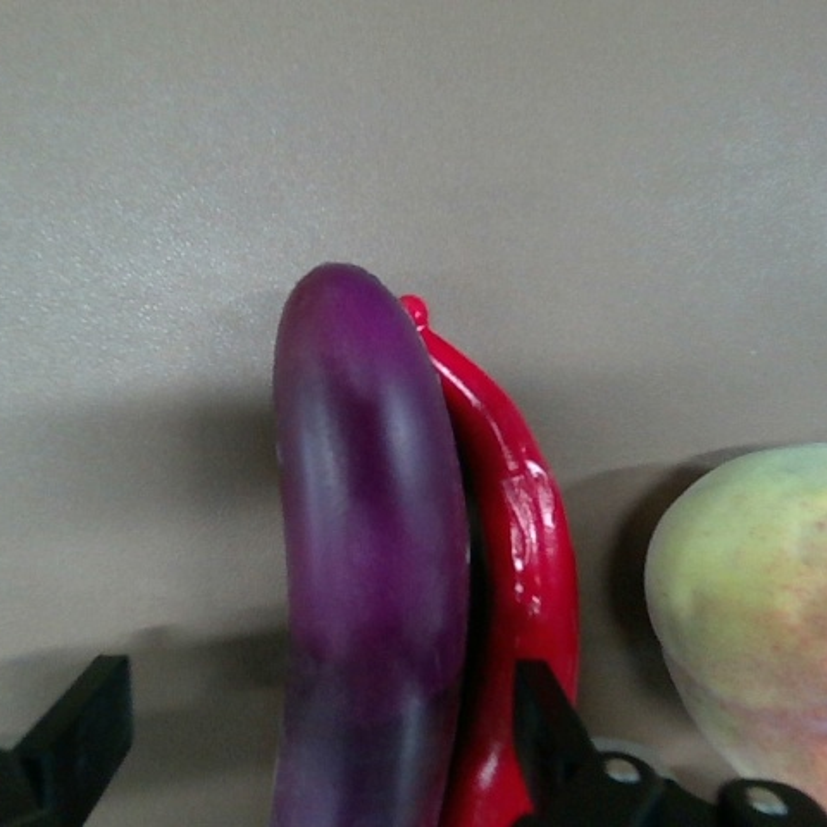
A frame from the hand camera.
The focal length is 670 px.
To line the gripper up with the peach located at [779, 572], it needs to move 94 millimetres right.
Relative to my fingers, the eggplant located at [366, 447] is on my right.
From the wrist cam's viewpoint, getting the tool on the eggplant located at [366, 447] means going up.
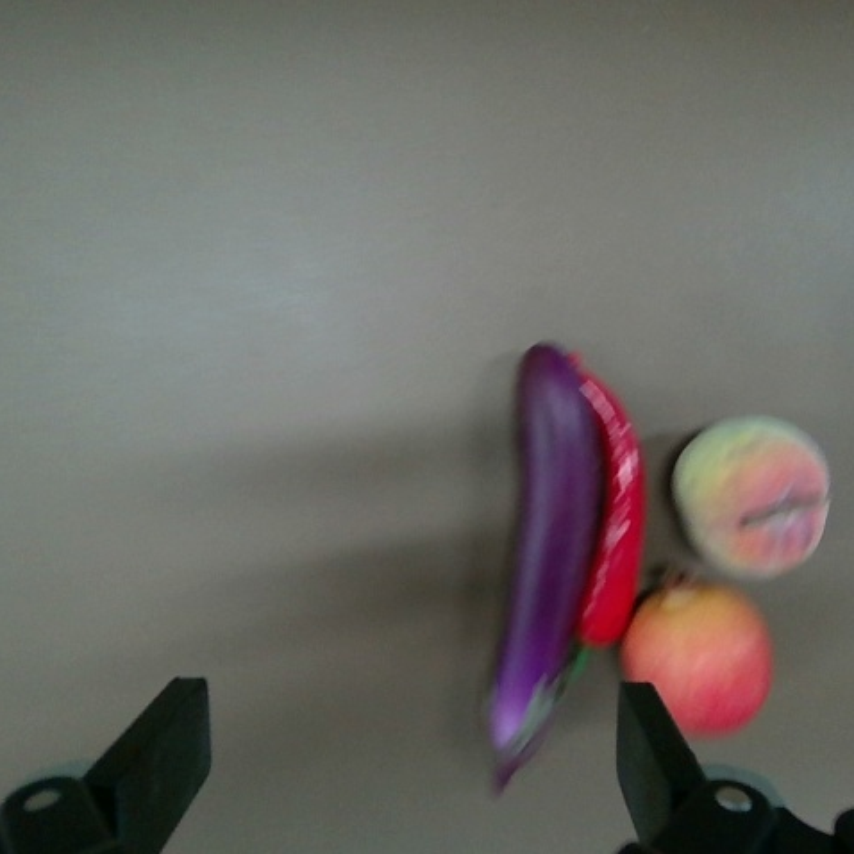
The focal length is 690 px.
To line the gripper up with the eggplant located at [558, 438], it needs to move 60 millimetres right.
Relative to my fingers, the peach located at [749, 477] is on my right.
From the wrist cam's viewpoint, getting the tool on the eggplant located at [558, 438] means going up.
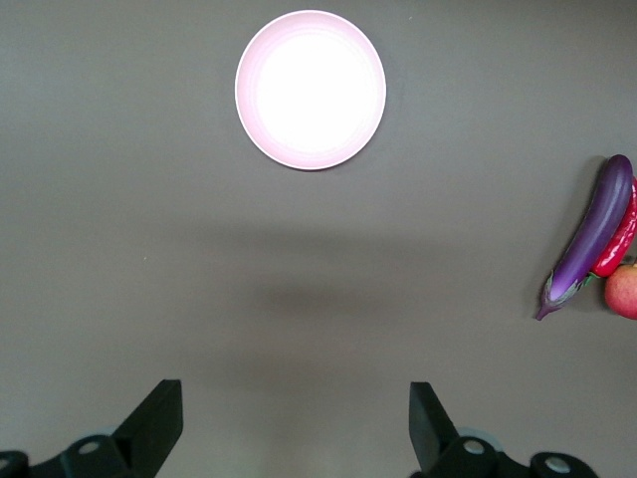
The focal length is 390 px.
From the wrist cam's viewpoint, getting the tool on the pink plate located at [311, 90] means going up.
